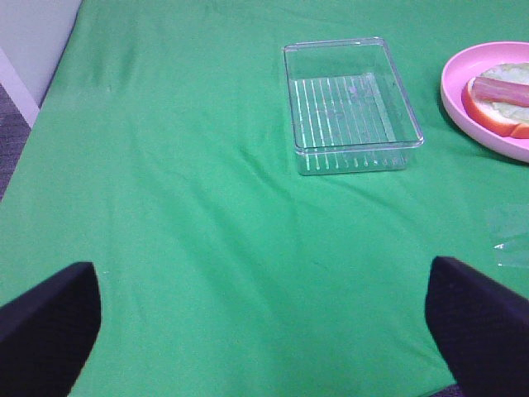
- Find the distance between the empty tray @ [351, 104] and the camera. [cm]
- The depth is 52.8 centimetres.
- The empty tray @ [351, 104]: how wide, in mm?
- Somewhere near 140 millimetres.
